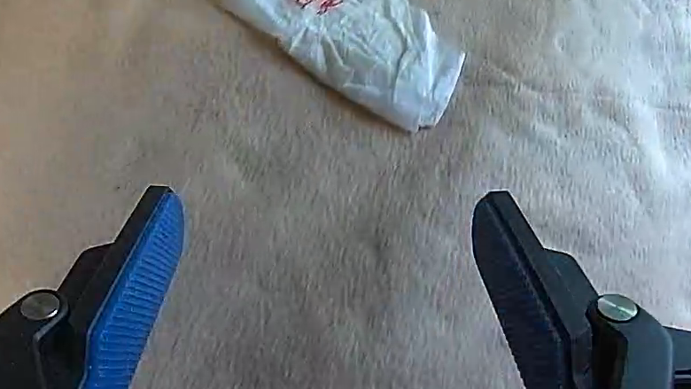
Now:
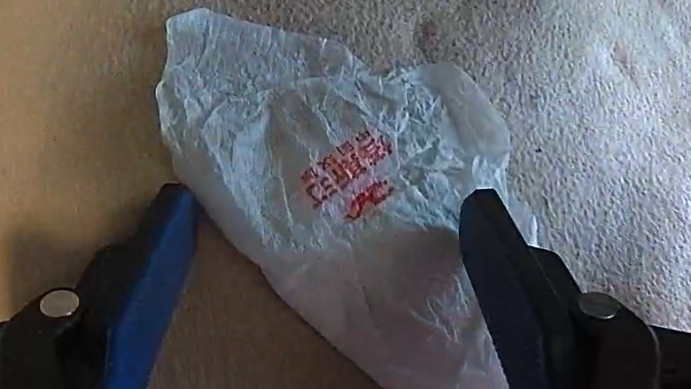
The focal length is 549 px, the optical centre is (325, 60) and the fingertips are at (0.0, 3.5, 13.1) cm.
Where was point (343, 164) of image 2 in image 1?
out of view
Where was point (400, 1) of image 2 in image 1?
out of view
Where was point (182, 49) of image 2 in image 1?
out of view
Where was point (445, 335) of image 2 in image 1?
[382, 64]
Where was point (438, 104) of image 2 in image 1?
out of view
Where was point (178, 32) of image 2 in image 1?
out of view
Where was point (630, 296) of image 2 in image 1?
[501, 59]
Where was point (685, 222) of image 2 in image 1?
[536, 25]
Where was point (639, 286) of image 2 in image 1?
[506, 54]
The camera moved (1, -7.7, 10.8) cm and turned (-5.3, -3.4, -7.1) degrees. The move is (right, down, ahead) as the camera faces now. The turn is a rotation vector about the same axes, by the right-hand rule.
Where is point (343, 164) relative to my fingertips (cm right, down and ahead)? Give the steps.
In image 1: out of view, so can't triangulate
Depth by eye ≈ 12.7 cm
Right of the camera = (x − centre x) × depth / focal length = (343 − 325) × 12.7 / 549 = 0.4 cm
Down from the camera = (y − centre y) × depth / focal length = (164 − 60) × 12.7 / 549 = 2.4 cm
From the fingertips = (right, down, depth) − fingertips = (0.4, 2.4, 12.7) − (0.0, 3.5, 13.1) = (0.4, -1.1, -0.4) cm
Between the fingers? maybe
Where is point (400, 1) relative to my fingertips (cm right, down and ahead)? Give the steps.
In image 1: out of view, so can't triangulate
Depth by eye ≈ 15.8 cm
Right of the camera = (x − centre x) × depth / focal length = (400 − 325) × 15.8 / 549 = 2.2 cm
Down from the camera = (y − centre y) × depth / focal length = (1 − 60) × 15.8 / 549 = -1.7 cm
From the fingertips = (right, down, depth) − fingertips = (2.2, -1.7, 15.8) − (0.0, 3.5, 13.1) = (2.2, -5.2, 2.7) cm
Between the fingers? no
